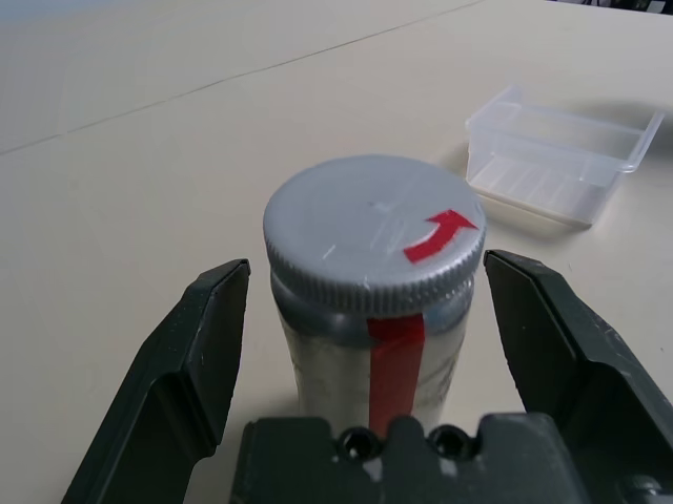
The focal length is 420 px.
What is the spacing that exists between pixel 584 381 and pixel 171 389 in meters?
0.076

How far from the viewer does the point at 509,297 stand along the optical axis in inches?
4.21

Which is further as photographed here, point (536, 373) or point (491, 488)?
point (536, 373)

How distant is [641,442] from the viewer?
6.5 centimetres

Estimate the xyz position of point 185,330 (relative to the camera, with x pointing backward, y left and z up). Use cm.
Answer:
(-8.5, 3.2, -1.6)

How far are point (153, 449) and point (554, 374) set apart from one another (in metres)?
0.078

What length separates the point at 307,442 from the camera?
0.195 feet

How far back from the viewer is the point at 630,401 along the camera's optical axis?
0.067 meters

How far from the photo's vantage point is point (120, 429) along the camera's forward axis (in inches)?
2.60

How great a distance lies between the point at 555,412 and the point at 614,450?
1.2 cm

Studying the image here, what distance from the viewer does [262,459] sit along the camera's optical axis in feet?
0.189

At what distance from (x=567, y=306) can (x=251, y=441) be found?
68mm

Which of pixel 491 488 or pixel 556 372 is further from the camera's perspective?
pixel 556 372

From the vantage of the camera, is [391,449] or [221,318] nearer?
[391,449]

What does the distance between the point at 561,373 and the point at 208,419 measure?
0.071m

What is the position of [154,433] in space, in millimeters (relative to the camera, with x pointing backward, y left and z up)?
(-72, 33, -32)

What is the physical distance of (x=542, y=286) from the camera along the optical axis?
9.3cm

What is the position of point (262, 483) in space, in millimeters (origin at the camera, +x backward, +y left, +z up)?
(-56, 11, -31)

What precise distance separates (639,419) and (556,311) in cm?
2.5

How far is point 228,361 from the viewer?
0.101 m

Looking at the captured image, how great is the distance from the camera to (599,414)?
7.4cm
